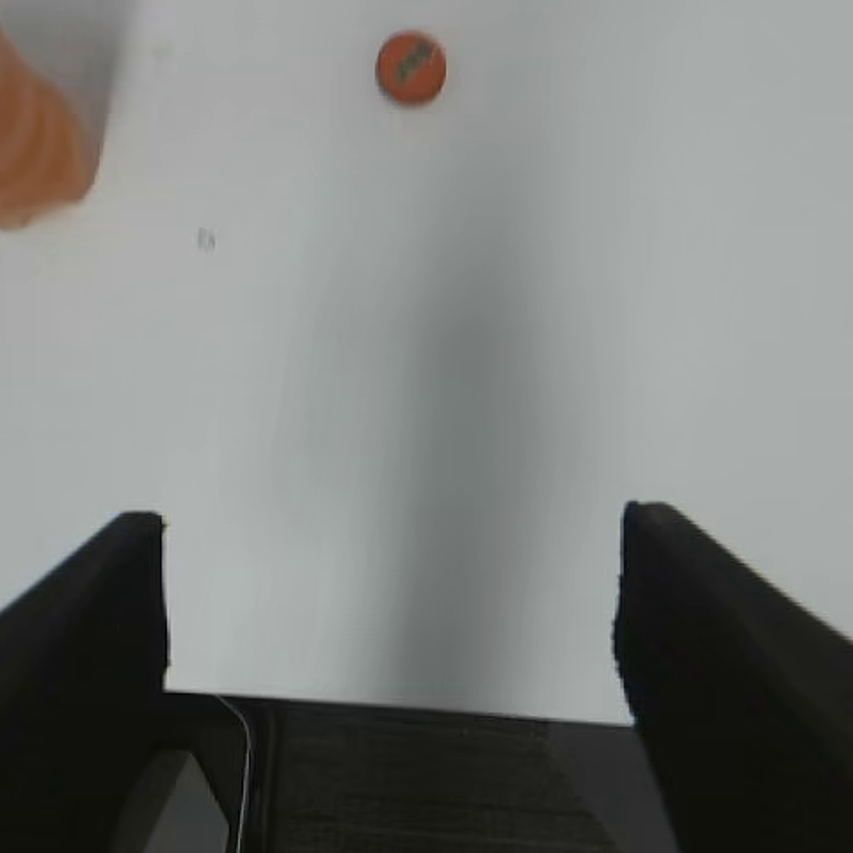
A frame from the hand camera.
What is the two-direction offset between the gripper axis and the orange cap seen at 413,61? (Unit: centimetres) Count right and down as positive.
1.1, -4.9
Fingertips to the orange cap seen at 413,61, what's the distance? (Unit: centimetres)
29.3
